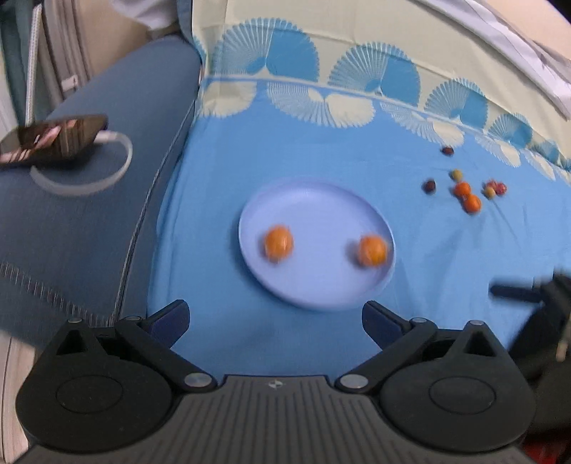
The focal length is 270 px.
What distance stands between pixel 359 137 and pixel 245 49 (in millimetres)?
338

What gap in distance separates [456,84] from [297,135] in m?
0.559

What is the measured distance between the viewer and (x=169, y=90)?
369 millimetres

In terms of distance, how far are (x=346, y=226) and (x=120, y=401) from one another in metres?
0.343

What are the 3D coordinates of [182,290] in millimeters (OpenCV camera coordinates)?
(-107, 59, 281)

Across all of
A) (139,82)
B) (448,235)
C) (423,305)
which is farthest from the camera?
(448,235)

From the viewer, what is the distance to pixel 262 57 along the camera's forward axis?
1.724 ft

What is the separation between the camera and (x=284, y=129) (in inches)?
19.93

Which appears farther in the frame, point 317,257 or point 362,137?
point 362,137

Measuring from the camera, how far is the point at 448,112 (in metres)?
0.623

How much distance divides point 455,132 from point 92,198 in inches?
32.99

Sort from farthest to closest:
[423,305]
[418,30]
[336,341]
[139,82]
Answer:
1. [418,30]
2. [139,82]
3. [423,305]
4. [336,341]

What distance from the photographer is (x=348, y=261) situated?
1.064 feet

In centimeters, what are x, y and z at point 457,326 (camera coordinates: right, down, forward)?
(23.4, 11.4, 27.4)

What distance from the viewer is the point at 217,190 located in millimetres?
385

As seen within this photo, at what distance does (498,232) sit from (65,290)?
63.9 centimetres

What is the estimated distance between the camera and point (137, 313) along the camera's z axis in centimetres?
23.3

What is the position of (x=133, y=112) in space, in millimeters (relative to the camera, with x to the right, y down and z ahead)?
(-189, -164, 281)

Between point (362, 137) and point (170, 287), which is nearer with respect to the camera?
point (170, 287)

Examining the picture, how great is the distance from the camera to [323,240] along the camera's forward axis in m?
0.343

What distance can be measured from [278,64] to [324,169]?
1.076 ft

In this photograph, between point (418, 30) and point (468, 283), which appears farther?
point (418, 30)

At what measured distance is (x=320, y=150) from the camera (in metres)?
0.475
